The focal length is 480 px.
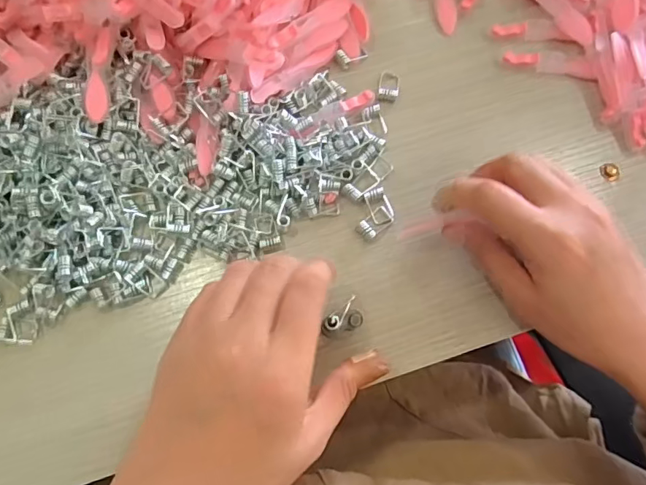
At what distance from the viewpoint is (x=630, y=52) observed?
302mm

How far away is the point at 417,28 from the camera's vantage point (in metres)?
0.344

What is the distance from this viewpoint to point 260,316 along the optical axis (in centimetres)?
22.0

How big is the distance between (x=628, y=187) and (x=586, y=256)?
11.0cm

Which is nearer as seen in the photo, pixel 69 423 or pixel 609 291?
pixel 609 291

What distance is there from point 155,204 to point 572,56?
0.299 meters

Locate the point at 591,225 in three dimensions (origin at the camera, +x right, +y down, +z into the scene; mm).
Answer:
(130, -9, 230)

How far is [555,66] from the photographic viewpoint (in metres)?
0.323

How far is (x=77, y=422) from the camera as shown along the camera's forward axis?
286 millimetres

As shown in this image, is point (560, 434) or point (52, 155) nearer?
point (52, 155)

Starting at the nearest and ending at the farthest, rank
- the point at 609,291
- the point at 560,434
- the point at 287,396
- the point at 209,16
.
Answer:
the point at 287,396 < the point at 609,291 < the point at 209,16 < the point at 560,434

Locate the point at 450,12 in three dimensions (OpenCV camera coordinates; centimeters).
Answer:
(9.4, -17.0, 34.3)

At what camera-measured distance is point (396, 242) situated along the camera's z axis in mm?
297

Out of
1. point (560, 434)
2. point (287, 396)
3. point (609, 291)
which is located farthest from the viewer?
point (560, 434)

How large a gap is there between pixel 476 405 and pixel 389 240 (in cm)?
17.0

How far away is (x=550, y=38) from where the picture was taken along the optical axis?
0.327 metres

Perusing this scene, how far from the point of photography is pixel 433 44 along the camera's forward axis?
1.113ft

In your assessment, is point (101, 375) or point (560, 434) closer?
point (101, 375)

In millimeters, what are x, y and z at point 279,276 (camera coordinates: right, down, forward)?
(-20, 16, 230)

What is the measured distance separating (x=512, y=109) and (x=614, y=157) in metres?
0.071

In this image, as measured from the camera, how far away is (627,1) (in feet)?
1.027

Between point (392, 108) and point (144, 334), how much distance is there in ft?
0.711

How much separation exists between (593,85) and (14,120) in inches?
15.01
